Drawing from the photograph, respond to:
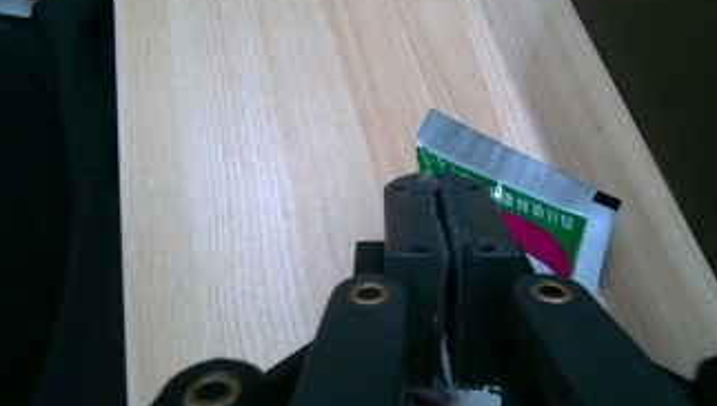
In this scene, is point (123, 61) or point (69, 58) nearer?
point (123, 61)

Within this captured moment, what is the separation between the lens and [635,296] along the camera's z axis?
0.135 metres

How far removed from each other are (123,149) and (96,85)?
0.287ft

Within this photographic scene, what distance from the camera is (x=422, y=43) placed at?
0.181 meters

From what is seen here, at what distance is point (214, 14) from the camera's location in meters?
0.199

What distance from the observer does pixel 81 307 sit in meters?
0.196

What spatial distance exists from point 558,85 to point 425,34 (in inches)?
2.12

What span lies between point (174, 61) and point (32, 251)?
9.4 centimetres

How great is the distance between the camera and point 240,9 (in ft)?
0.649

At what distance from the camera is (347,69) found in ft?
0.590

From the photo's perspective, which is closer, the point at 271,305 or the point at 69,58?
the point at 271,305

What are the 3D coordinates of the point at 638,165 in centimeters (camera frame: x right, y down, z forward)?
(9.2, -1.2, 15.1)

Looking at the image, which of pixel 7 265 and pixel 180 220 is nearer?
pixel 180 220

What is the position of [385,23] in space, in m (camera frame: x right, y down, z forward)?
(0.011, -0.071, 0.187)

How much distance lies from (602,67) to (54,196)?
0.228 meters

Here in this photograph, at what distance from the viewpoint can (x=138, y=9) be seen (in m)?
0.204

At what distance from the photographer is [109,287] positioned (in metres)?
0.198
